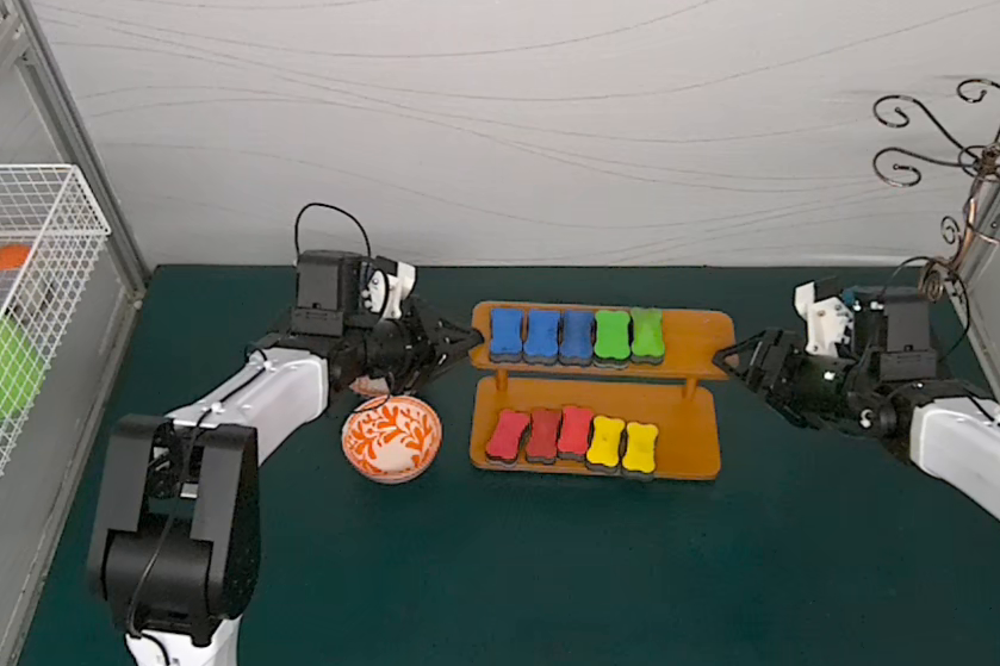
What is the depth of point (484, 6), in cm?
96.2
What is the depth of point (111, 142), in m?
1.088
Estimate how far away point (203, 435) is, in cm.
58.7
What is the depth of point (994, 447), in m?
0.608
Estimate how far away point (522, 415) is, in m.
1.052
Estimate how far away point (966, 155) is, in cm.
90.6
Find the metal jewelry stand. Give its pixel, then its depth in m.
(992, 176), 0.894 m
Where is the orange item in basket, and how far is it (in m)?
(0, 259), 0.788 m
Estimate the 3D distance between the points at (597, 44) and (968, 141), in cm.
41.3
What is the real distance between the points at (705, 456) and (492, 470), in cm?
25.2
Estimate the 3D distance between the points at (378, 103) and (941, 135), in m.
0.640
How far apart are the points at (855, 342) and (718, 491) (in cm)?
29.9
